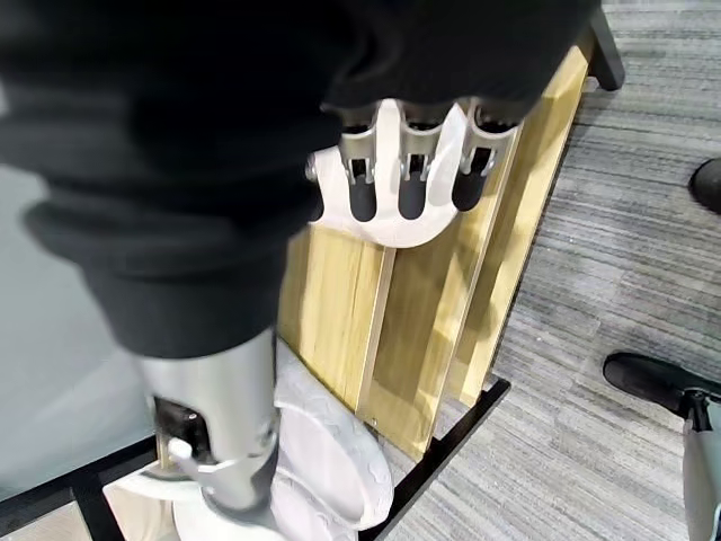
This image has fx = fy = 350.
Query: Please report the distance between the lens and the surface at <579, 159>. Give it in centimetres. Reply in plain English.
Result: The depth of the surface at <579, 159> is 52 centimetres.
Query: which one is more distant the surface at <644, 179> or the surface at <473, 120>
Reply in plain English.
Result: Of the surface at <644, 179> and the surface at <473, 120>, the one sitting further away is the surface at <644, 179>.
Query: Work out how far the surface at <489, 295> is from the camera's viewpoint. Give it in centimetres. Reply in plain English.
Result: The surface at <489, 295> appears at a camera distance of 55 centimetres.
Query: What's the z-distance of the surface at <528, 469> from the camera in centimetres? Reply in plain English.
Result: The depth at the surface at <528, 469> is 66 centimetres.
